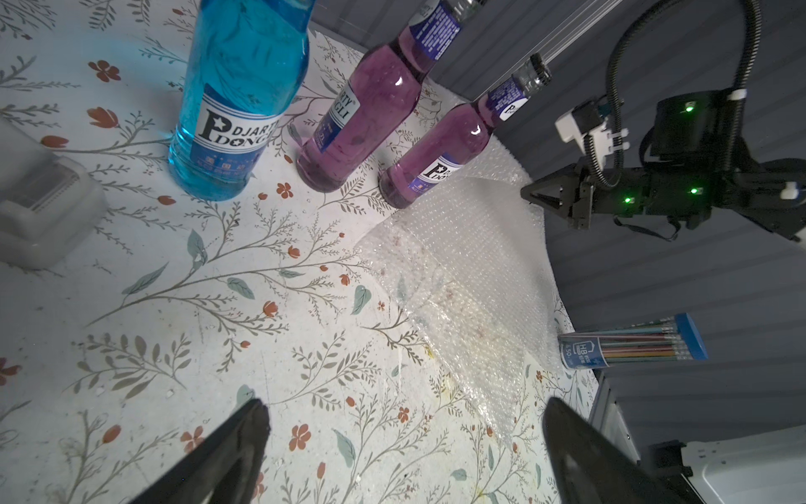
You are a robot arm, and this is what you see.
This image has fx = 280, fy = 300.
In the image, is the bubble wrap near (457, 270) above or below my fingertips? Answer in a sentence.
In the image, the bubble wrap near (457, 270) is above the fingertips.
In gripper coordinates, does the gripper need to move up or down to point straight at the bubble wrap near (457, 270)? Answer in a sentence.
Shift down.
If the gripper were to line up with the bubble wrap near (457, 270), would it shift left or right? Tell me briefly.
Right, judging by the image.
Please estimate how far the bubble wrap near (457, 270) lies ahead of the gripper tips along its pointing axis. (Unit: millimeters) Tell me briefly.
Approximately 304 mm.
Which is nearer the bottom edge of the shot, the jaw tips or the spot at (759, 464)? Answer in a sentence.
The spot at (759, 464) is nearer the bottom of the shot than the jaw tips.
